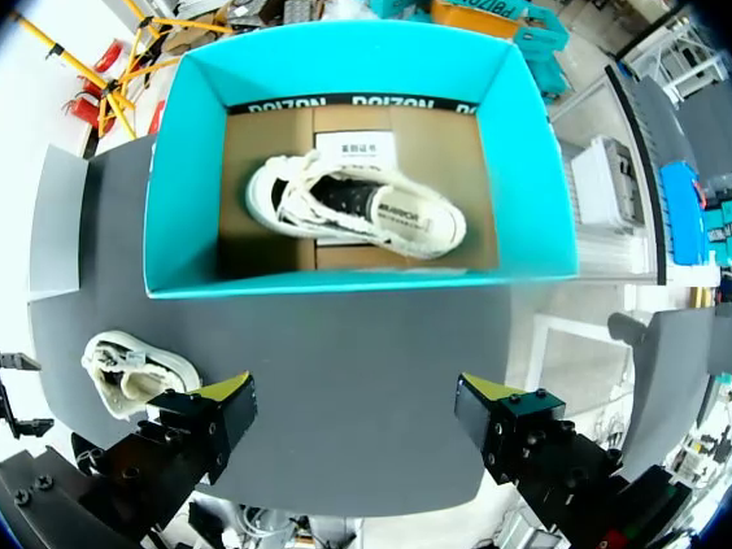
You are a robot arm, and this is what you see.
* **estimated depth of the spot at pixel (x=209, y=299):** 34 centimeters
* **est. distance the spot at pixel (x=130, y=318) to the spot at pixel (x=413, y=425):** 49 centimeters
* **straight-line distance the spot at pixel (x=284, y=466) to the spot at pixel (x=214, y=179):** 44 centimeters
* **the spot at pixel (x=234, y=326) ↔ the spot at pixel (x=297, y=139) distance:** 28 centimeters
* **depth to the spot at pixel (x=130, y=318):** 33 centimeters
